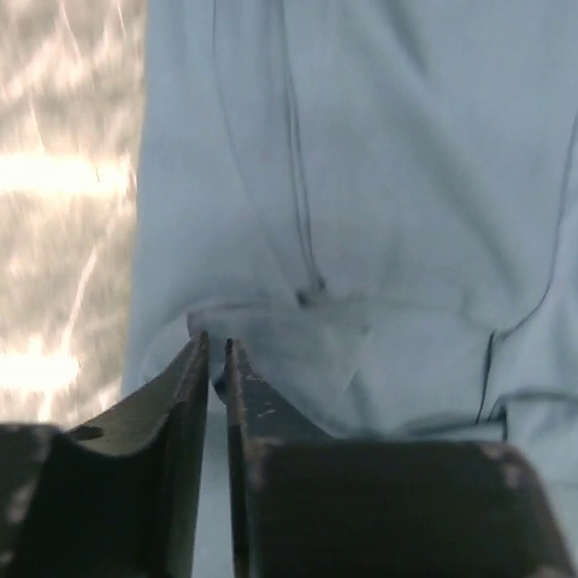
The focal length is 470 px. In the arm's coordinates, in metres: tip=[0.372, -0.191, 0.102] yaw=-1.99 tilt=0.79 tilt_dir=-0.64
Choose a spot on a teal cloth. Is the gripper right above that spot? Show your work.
Teal cloth: pixel (379, 181)
Going straight down, the gripper lands at: (187, 308)
Error right in the image ≈ 0.099 m
Error up in the image ≈ 0.065 m
Image right, in the arm's axes = (cos(yaw), sin(yaw)) = (cos(-1.99), sin(-1.99)) = (-0.407, -0.913)
Image up, in the arm's axes = (-sin(yaw), cos(yaw)) = (0.913, -0.407)
Move = error right * image right + error up * image up = 0.099 * (-0.407, -0.913) + 0.065 * (0.913, -0.407) = (0.019, -0.117) m
Target = tip + move = (0.372, -0.191) + (0.019, -0.117) = (0.391, -0.308) m
Distance to move = sqrt(0.019^2 + (-0.117)^2) = 0.119 m
Lined up (within 0.02 m)? 0.119 >= 0.02, so no
